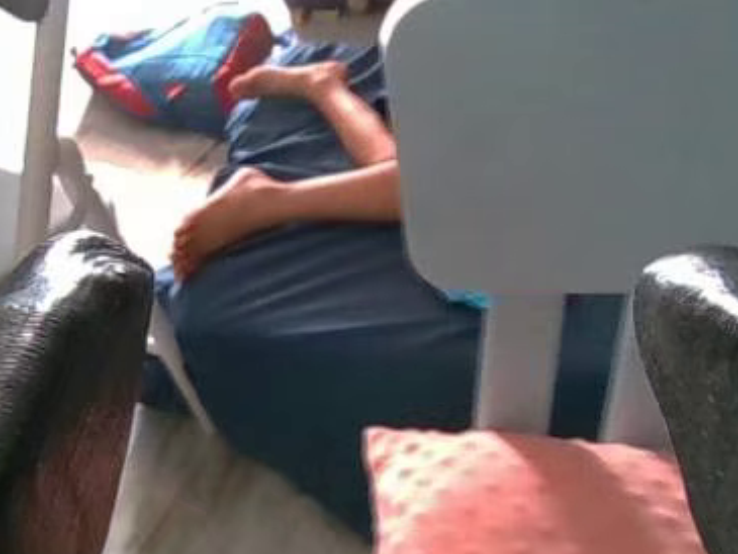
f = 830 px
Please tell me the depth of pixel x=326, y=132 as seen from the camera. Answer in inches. Approx. 39.1 inches.
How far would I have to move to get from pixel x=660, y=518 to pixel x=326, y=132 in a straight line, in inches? Approx. 25.2 inches.
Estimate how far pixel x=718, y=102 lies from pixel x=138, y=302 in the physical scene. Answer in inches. Approx. 15.8 inches.
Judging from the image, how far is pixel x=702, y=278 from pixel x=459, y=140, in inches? Approx. 14.0 inches.
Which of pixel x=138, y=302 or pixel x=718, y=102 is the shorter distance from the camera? Pixel x=138, y=302.
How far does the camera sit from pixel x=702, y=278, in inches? Approx. 3.6 inches.
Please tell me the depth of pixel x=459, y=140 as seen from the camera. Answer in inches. Approx. 17.3 inches.
